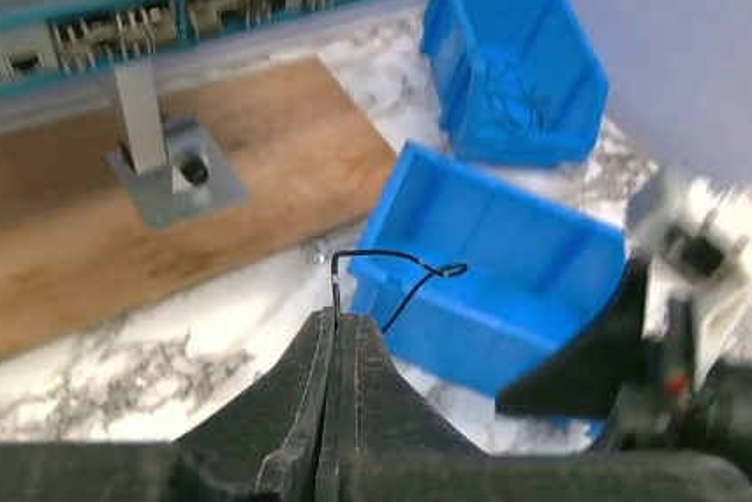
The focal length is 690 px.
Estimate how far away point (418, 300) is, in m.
0.51
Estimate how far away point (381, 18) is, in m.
0.89
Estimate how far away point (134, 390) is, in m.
0.53
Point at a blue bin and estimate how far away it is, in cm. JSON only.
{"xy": [546, 263], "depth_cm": 63.7}
